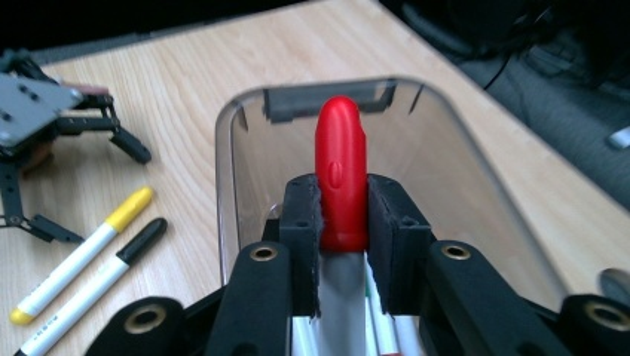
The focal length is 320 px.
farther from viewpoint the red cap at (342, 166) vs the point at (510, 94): point at (510, 94)
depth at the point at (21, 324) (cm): 24.1
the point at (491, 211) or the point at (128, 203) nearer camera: point at (491, 211)
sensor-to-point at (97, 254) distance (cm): 27.5
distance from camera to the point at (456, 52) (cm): 158.2
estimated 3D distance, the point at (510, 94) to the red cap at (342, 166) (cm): 166.7
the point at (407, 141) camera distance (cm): 26.8
